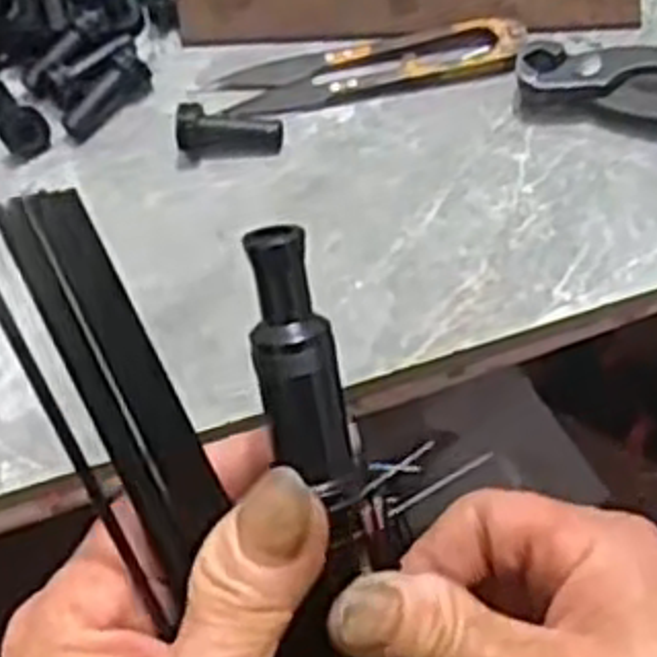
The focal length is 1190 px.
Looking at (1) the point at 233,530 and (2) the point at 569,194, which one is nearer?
(1) the point at 233,530

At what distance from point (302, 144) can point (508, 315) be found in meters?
0.11

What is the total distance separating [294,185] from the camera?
449 millimetres

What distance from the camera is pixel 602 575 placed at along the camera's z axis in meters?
0.28

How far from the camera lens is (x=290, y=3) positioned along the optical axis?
1.593 feet

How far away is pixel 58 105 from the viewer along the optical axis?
1.602ft

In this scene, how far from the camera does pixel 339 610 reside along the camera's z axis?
276 millimetres

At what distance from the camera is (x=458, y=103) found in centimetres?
45.9

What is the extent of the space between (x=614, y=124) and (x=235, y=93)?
5.87 inches

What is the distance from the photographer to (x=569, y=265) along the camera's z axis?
0.41 meters

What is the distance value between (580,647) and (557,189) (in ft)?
0.67

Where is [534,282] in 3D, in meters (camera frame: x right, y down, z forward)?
(0.072, -0.016, 0.409)

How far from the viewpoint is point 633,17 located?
1.506 feet

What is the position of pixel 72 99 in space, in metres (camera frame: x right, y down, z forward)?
(-0.096, -0.088, 0.483)

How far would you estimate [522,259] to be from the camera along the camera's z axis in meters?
0.41

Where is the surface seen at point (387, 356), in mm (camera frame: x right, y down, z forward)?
(20, 9, 404)

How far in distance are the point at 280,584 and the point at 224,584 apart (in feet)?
0.04

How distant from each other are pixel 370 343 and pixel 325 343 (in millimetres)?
139

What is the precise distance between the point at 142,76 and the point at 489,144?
5.55 inches
